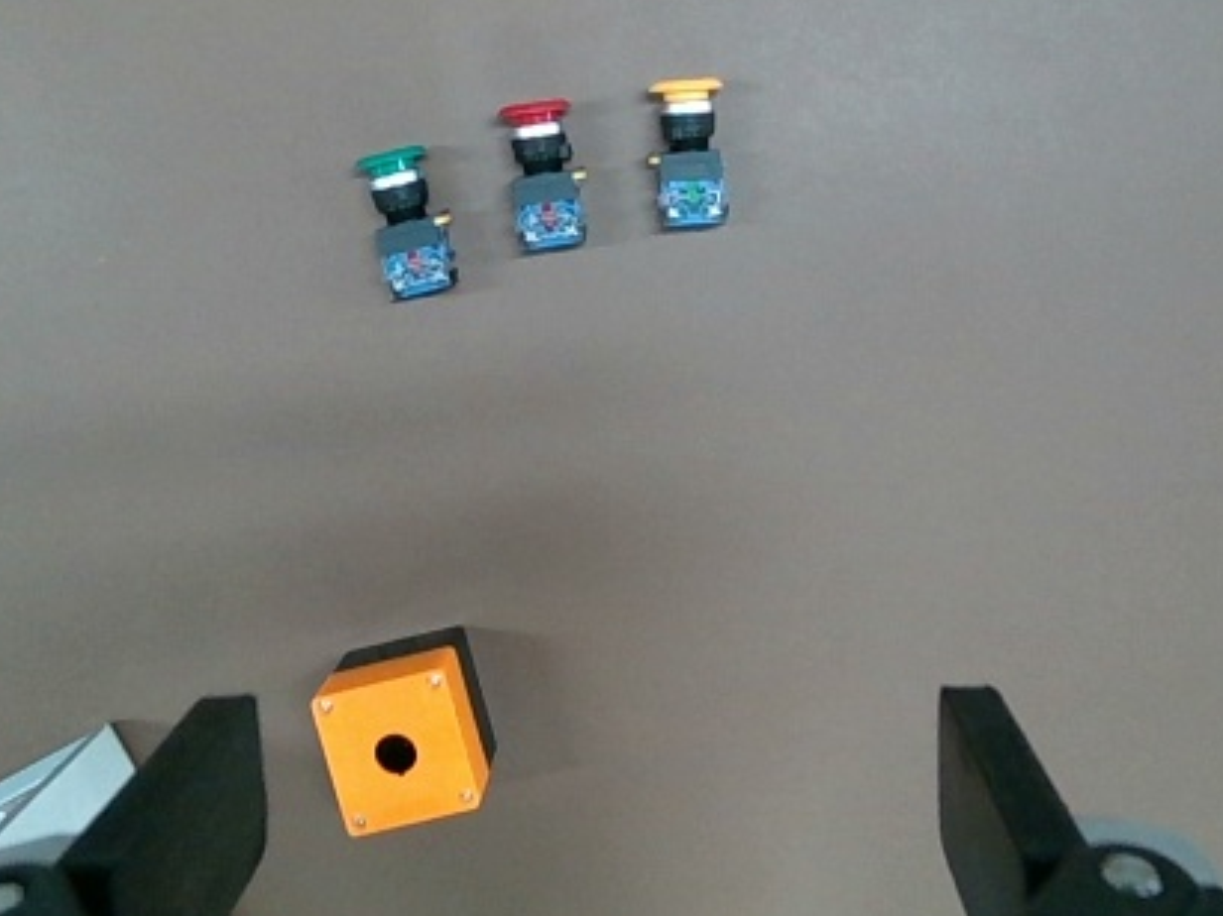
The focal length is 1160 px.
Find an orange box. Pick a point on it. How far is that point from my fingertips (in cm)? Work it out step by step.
Where the fingertips would meet: pixel (600, 712), depth ≈ 16.4 cm
Orange box: pixel (403, 721), depth ≈ 60.2 cm
Forward = object depth - fingertip depth = 60.2 - 16.4 = 43.8 cm
Right of the fingertips ≈ -13.3 cm
Down from the fingertips ≈ 16.5 cm
Total distance = sqrt(forward^2 + right^2 + down^2) = sqrt(43.8^2 + (-13.3)^2 + 16.5^2) = 48.7 cm
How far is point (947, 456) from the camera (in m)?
0.649
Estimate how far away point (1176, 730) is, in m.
0.664
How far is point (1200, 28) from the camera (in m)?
0.626
